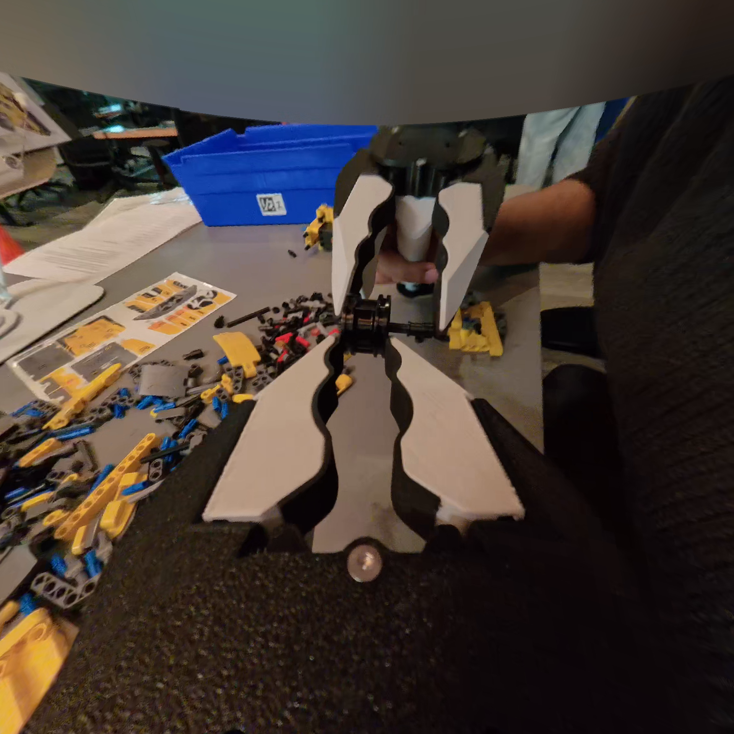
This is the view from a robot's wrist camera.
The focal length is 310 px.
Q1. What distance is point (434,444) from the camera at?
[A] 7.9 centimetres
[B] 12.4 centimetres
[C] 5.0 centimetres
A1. A

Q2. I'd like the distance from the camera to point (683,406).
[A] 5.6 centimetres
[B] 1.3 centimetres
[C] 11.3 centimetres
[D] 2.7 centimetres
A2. C

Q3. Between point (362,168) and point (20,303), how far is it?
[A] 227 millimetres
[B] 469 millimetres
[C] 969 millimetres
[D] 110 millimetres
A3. B

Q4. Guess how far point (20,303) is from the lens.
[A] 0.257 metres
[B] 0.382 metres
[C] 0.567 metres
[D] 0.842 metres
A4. B

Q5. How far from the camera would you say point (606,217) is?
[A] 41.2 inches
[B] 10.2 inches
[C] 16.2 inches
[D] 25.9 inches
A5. B

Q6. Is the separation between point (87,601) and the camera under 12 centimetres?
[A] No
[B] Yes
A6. A

